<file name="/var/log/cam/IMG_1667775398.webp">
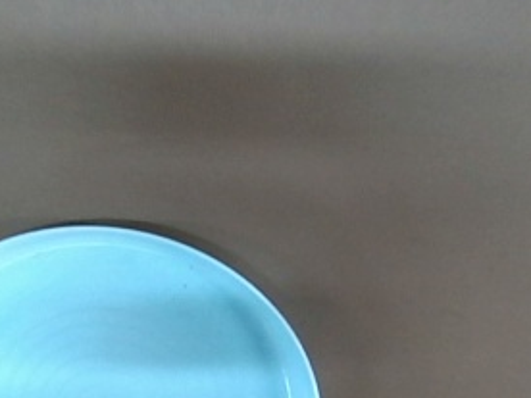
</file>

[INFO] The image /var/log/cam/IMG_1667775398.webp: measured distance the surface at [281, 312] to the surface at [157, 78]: 0.11m
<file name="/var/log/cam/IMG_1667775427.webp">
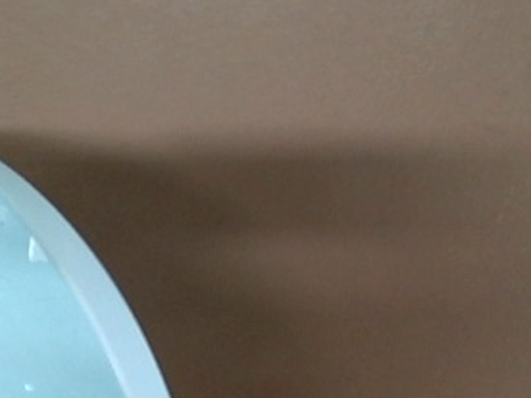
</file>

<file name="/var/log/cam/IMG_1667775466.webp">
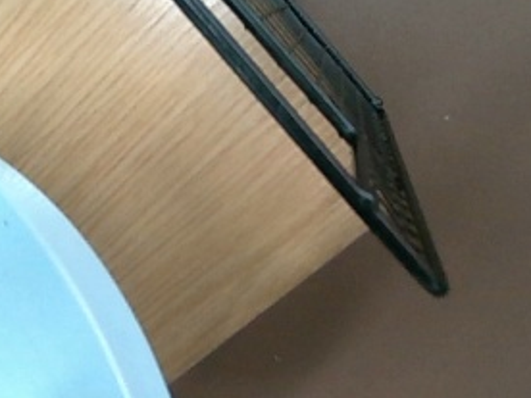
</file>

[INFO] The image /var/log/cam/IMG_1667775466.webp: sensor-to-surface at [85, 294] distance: 0.14m
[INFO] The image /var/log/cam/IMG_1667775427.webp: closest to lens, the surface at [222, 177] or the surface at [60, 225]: the surface at [60, 225]
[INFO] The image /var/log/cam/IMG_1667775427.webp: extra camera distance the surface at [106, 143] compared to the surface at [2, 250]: 0.08m
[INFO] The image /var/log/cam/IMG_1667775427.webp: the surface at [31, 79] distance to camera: 0.25m
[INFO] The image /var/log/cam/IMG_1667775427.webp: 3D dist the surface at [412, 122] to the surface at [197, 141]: 0.07m
